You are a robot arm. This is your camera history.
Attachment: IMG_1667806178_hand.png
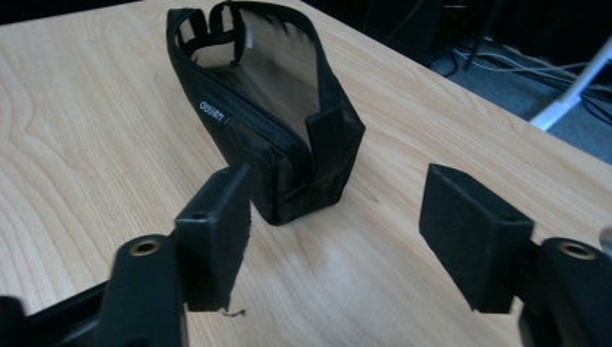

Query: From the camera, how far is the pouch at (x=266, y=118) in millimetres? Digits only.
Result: 165
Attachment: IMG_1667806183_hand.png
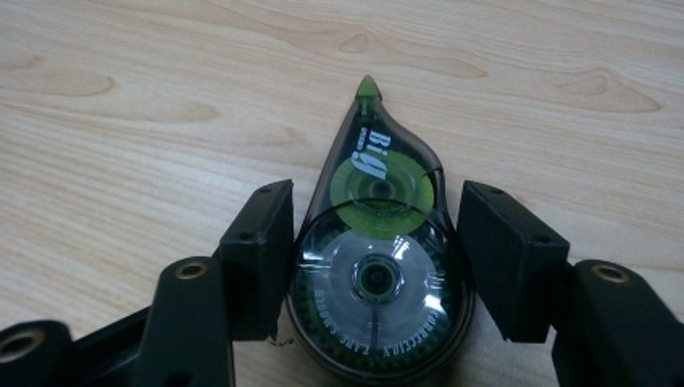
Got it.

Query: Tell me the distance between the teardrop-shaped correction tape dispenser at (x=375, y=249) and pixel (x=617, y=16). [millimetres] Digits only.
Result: 179
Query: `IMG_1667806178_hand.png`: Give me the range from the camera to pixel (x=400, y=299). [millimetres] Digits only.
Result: 175
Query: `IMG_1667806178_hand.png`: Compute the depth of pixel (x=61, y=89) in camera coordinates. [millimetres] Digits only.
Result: 278
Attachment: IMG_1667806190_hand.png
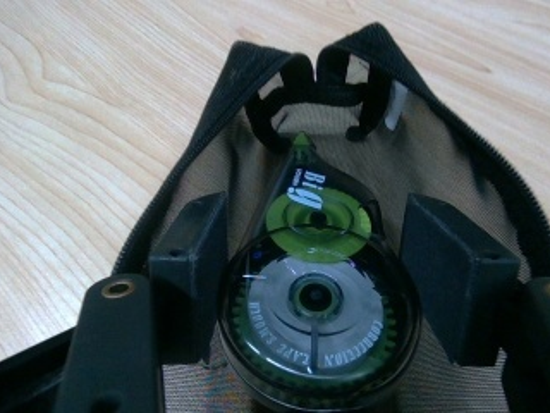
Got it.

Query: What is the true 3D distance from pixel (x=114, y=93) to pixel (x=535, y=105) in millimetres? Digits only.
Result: 237
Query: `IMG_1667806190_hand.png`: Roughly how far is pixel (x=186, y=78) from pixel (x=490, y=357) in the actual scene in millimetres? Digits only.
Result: 211
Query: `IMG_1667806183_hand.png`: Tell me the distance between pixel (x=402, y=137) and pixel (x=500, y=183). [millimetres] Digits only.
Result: 48
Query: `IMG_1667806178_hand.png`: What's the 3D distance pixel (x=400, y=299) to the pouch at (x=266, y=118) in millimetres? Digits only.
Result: 124
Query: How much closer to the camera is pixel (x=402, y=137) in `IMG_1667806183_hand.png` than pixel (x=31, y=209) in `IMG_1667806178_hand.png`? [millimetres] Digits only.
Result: 101
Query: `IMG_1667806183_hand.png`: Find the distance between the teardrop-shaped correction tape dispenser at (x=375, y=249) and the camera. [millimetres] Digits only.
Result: 78
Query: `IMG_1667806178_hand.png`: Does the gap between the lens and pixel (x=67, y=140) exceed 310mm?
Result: No.
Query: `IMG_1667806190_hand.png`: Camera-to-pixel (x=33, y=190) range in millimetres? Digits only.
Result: 198
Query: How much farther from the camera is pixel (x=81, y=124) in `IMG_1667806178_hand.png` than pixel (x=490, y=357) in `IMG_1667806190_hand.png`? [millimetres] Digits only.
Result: 178
